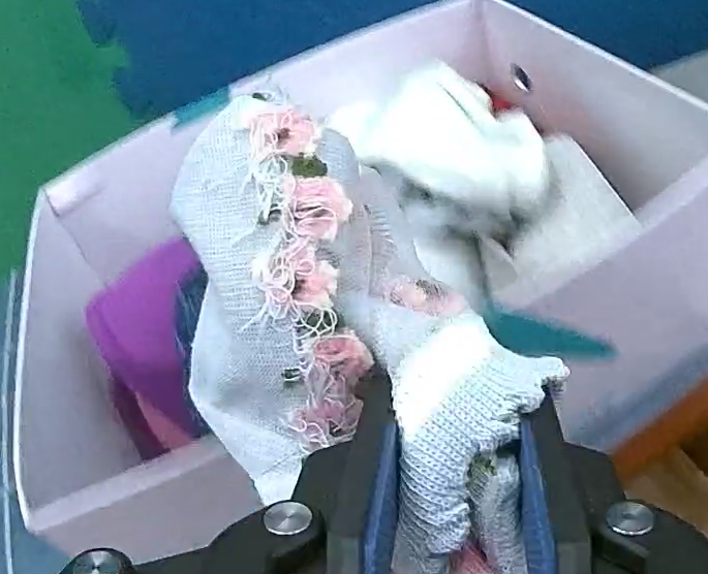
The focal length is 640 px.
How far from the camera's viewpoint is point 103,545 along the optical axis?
190 mm

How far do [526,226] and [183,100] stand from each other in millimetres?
391

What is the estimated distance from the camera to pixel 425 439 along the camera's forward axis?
0.101m

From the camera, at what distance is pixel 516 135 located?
26.3 cm

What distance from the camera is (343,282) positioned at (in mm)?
116

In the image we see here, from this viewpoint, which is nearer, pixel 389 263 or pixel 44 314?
pixel 389 263

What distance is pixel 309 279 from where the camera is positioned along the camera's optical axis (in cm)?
11.4

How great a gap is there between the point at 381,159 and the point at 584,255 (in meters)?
0.098

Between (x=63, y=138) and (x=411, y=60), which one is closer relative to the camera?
(x=411, y=60)

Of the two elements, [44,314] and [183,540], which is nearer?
[183,540]

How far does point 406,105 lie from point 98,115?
1.226 ft

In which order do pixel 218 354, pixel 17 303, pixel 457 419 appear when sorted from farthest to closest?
pixel 17 303 > pixel 218 354 > pixel 457 419

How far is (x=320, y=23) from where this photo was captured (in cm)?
52.6

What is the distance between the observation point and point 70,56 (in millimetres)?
485

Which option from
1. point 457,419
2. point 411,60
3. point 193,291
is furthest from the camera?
point 411,60

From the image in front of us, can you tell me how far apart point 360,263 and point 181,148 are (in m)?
0.267

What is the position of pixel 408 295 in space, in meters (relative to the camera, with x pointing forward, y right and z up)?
(0.122, 0.010, -0.002)

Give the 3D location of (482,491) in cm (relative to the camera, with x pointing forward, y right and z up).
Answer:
(10.3, 2.1, -3.5)

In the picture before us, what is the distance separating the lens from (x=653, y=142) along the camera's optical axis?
10.15 inches

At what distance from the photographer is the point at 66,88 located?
50.1 cm

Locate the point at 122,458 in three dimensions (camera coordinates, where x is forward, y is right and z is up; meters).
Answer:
(0.274, -0.109, -0.080)

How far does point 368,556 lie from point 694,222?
6.98 inches

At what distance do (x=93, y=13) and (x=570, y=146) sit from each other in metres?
0.408
